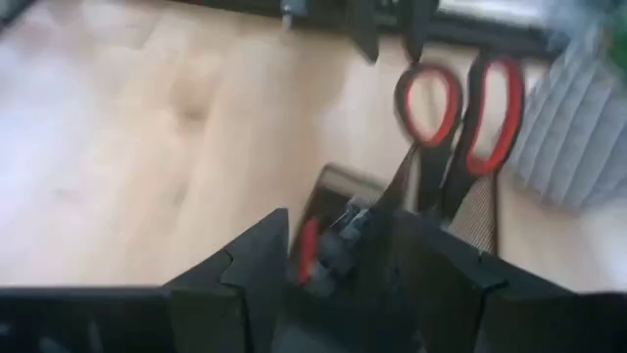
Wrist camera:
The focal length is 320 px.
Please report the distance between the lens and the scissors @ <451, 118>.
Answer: 185 mm
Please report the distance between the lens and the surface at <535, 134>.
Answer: 292 mm
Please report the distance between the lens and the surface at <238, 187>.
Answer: 273 mm
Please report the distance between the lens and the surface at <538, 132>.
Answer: 289 mm
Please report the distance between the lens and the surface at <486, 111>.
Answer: 388 mm
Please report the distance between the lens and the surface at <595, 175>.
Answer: 266 mm
